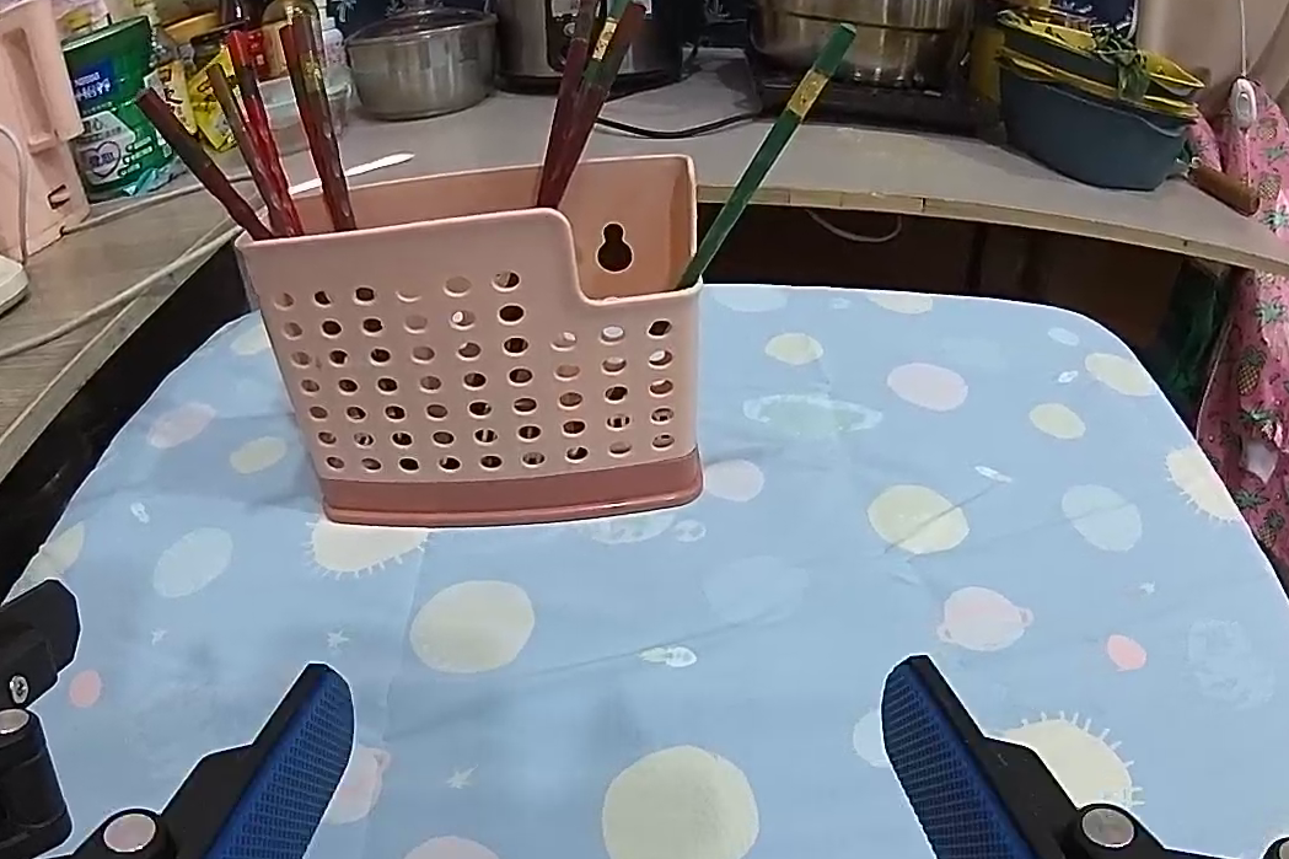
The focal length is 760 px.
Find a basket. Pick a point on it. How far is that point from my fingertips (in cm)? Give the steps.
Where the fingertips would meet: pixel (626, 683), depth ≈ 12.9 cm
Basket: pixel (481, 354), depth ≈ 29.3 cm
Forward = object depth - fingertip depth = 29.3 - 12.9 = 16.4 cm
Right of the fingertips ≈ -5.5 cm
Down from the fingertips ≈ -8.3 cm
Total distance = sqrt(forward^2 + right^2 + down^2) = sqrt(16.4^2 + (-5.5)^2 + (-8.3)^2) = 19.2 cm
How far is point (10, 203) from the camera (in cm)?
50.4
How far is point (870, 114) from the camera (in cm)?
72.0
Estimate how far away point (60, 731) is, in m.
0.255
